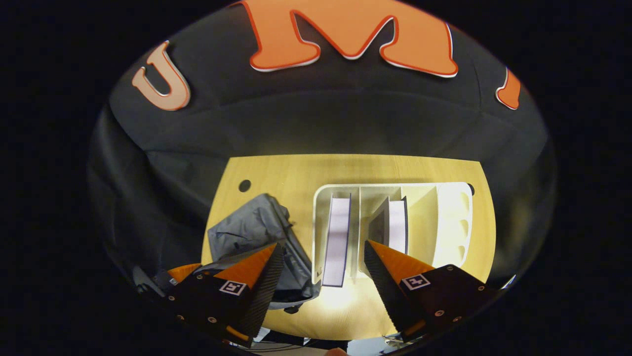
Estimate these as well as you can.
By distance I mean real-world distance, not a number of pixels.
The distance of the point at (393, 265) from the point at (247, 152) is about 60.5 centimeters.
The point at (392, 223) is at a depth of 20.4 centimeters.
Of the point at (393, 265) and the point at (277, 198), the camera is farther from the point at (277, 198).
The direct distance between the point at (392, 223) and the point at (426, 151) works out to 41.3 centimeters.
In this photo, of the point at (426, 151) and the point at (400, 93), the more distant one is the point at (426, 151).
